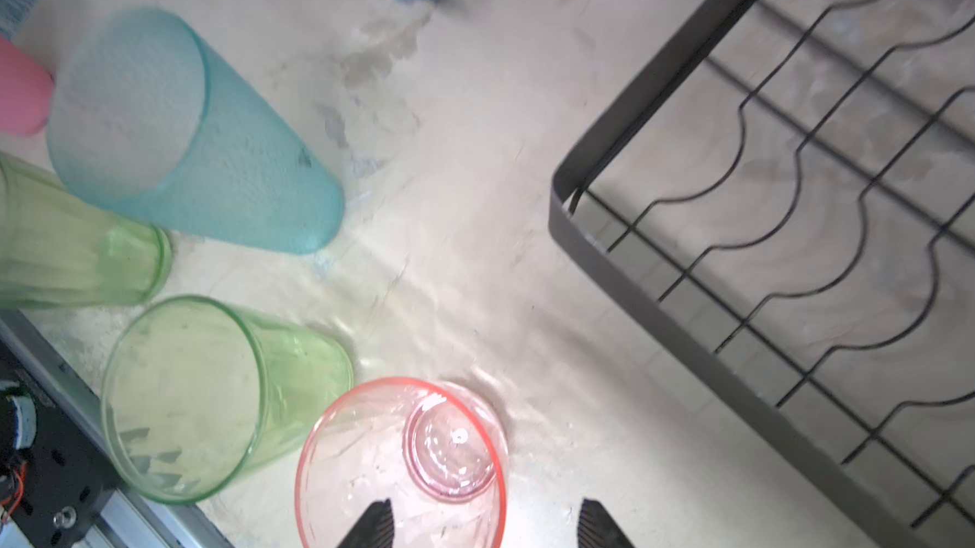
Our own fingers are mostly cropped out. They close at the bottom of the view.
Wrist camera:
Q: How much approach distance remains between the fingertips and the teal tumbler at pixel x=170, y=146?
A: 9.6 cm.
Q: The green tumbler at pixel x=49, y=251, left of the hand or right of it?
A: I'm going with left.
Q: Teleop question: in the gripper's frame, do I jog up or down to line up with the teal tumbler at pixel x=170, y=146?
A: You'd move up.
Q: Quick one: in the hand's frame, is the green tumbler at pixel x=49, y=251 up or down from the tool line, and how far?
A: It's 2.7 cm up in the gripper's frame.
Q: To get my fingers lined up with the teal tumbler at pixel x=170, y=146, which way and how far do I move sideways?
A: Probably 12.7 cm to the left.
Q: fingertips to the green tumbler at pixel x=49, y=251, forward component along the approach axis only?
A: 13.5 cm more.
